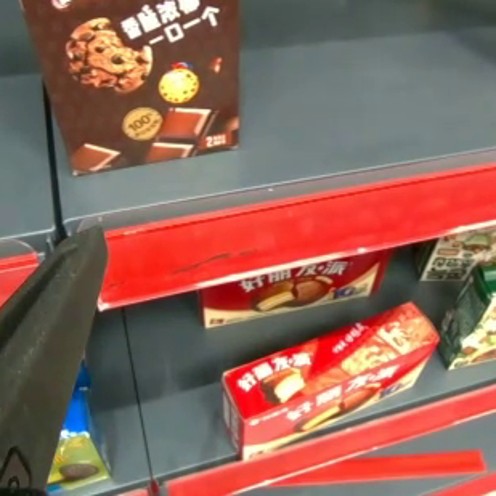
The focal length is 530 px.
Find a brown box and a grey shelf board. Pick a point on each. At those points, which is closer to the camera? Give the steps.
Brown box: pixel (134, 31), depth ≈ 23.7 cm
Grey shelf board: pixel (390, 93), depth ≈ 35.4 cm
Comparison: 23.7 < 35.4
Closer: brown box
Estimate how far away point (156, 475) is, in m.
0.590
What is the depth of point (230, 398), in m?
0.541
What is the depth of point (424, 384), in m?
0.729
